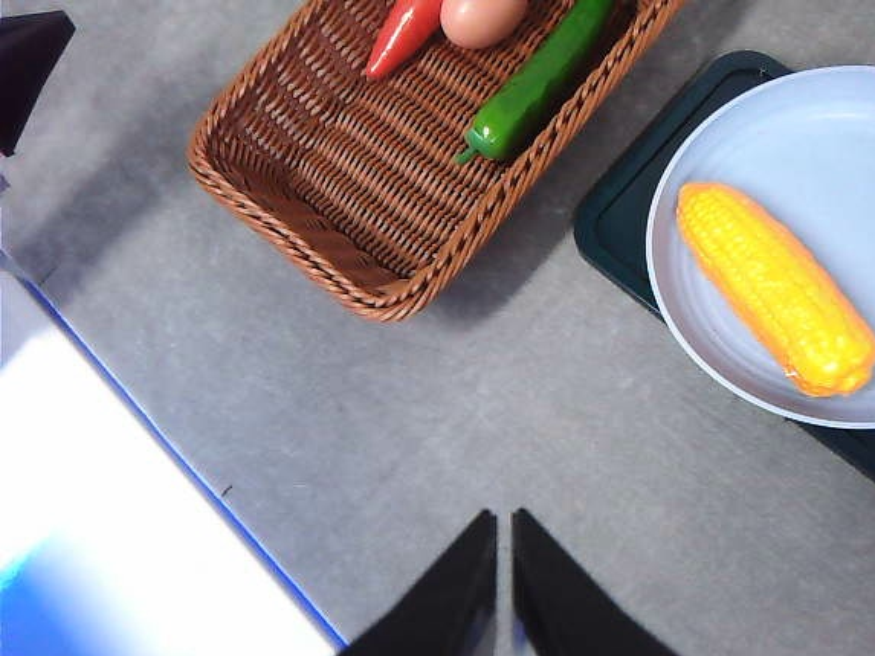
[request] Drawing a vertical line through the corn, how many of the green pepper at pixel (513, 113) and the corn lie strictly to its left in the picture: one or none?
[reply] one
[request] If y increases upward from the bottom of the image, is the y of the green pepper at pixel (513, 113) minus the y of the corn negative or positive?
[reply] positive
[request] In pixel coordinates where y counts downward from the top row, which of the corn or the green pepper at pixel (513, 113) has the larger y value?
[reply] the corn
